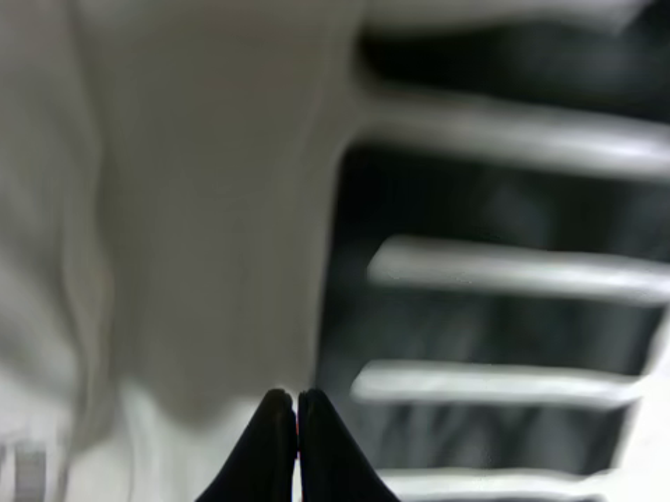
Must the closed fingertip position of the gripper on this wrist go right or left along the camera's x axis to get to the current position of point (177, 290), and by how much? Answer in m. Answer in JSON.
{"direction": "left", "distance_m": 0.022}

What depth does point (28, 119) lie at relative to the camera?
0.074m

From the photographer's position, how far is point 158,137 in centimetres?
7.9

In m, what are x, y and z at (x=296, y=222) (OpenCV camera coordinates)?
(-0.008, -0.006, 0.089)

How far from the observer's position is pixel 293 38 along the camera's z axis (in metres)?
0.079

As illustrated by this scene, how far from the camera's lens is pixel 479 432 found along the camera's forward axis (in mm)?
111

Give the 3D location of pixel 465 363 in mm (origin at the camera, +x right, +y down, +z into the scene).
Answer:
(29, 25, 105)

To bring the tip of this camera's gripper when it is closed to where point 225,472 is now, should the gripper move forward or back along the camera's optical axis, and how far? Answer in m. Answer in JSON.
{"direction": "back", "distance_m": 0.034}

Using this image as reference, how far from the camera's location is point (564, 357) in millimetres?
109

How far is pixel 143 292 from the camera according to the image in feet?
0.282

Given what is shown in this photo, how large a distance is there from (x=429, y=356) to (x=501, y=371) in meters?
0.018

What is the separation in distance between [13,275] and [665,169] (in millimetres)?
133

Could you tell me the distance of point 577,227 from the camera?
0.100 metres

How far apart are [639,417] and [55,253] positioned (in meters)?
0.140

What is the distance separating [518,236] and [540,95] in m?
0.028

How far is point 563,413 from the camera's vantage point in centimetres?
11.4

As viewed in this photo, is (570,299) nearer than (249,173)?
No

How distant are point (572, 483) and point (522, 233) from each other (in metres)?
0.073

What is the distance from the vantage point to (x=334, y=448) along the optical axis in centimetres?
6.9

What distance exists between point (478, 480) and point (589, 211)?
0.230ft

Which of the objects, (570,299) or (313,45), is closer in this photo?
(313,45)

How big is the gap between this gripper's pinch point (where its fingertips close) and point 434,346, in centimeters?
3.4

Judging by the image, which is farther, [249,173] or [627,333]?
[627,333]

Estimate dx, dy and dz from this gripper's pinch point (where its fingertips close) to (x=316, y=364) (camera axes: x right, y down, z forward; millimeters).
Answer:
(5, -9, 3)

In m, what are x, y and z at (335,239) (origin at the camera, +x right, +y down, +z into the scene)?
(0.000, -0.002, 0.091)
